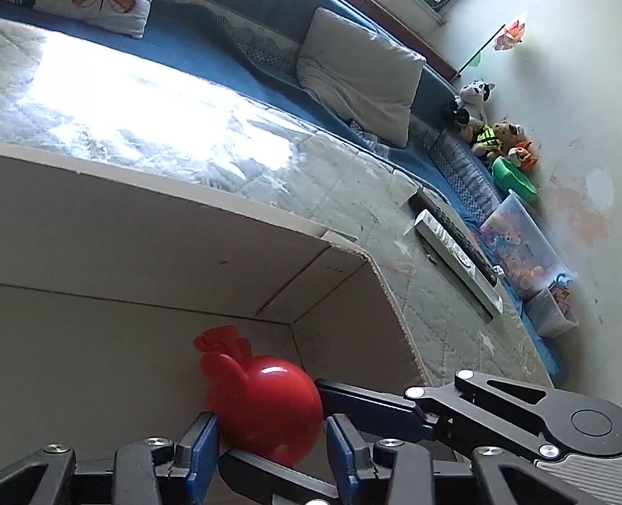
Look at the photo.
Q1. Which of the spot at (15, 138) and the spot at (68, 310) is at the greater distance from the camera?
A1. spot at (15, 138)

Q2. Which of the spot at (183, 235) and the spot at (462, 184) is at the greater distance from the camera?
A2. spot at (462, 184)

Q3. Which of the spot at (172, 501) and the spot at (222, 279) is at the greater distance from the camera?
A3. spot at (222, 279)

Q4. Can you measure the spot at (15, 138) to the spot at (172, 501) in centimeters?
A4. 23.8

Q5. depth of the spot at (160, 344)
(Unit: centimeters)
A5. 20.3

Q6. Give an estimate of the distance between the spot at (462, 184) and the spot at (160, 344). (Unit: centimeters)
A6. 208.1

